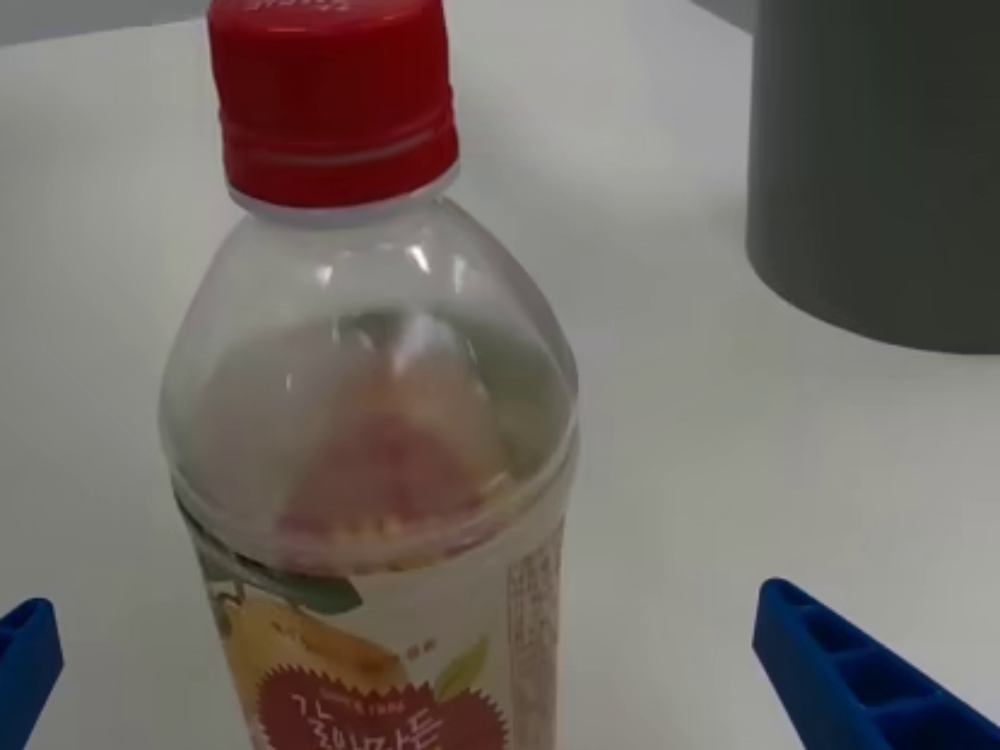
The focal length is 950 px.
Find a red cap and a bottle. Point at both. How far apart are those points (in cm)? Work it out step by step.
Red cap: at (324, 85), depth ≈ 11.0 cm
Bottle: at (372, 449), depth ≈ 12.6 cm
Difference in the image plane ≈ 4.4 cm
Depth difference = 12.6 − 11.0 = 1.6 cm
Distance = √(difference in the image plane² + depth difference²) = √(4.4² + 1.6²) = 4.7 cm
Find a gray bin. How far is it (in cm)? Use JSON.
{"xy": [878, 49], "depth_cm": 33.3}
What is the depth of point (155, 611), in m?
0.301
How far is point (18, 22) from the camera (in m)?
1.577
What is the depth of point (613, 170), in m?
0.544
